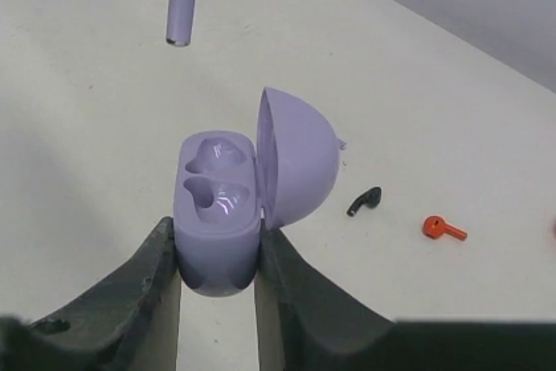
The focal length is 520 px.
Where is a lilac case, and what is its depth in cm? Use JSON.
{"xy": [227, 182], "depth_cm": 12.5}
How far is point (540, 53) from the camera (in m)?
0.559
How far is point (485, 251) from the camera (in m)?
0.376
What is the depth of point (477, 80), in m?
0.547
